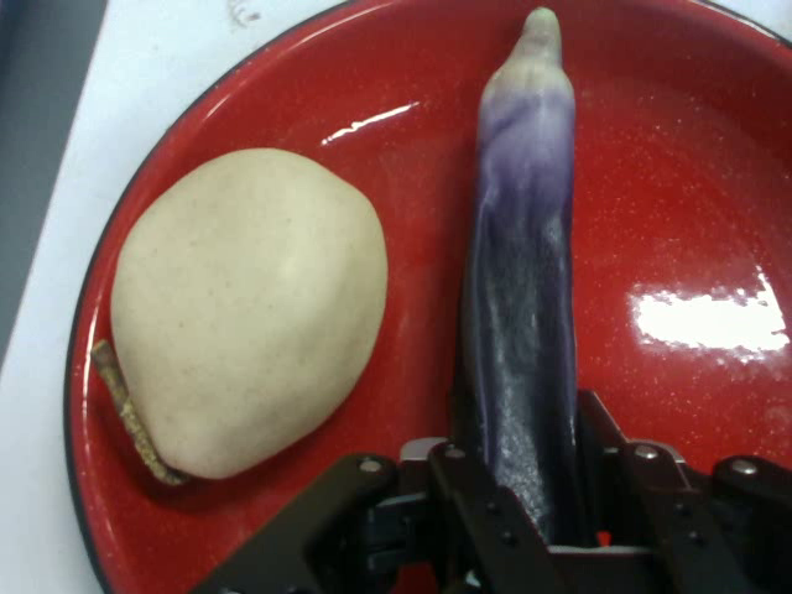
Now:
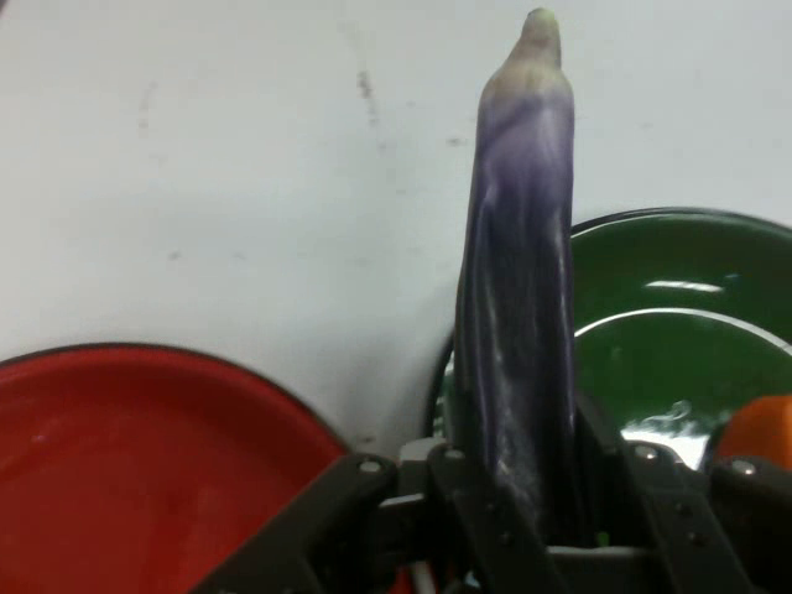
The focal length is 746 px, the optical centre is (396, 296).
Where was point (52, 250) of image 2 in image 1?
out of view
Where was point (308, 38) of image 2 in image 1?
out of view
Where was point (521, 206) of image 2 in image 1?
moved
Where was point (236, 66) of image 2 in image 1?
out of view
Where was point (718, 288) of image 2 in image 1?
out of view
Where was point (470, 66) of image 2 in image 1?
out of view
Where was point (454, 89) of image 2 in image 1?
out of view
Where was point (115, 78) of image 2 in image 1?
out of view
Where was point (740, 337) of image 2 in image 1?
out of view
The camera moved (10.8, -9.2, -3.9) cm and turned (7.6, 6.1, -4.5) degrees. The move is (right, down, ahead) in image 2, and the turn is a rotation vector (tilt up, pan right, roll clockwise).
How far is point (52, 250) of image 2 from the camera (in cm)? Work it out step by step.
Match in image 1: out of view, so can't triangulate
Depth ~ 35.4 cm
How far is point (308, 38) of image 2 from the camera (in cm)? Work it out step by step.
Match in image 1: out of view, so can't triangulate
Depth ~ 41.5 cm
